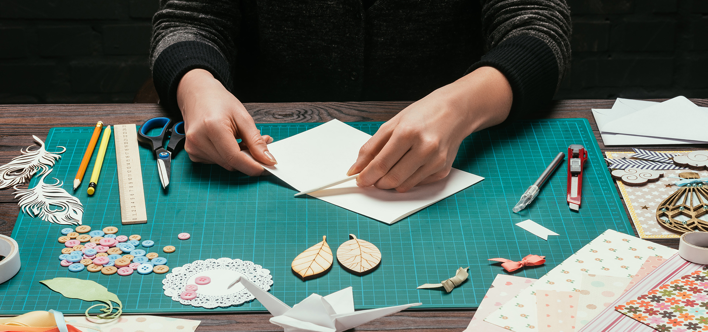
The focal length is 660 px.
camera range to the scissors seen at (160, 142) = 76.0 cm
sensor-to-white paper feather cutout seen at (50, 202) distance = 66.4 cm
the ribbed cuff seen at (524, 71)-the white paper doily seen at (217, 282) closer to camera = the white paper doily
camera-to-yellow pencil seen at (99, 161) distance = 73.2 cm
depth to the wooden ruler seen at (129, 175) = 71.0 cm
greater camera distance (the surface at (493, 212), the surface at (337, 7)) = the surface at (337, 7)
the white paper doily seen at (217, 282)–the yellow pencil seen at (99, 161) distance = 26.0 cm
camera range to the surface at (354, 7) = 91.9 cm
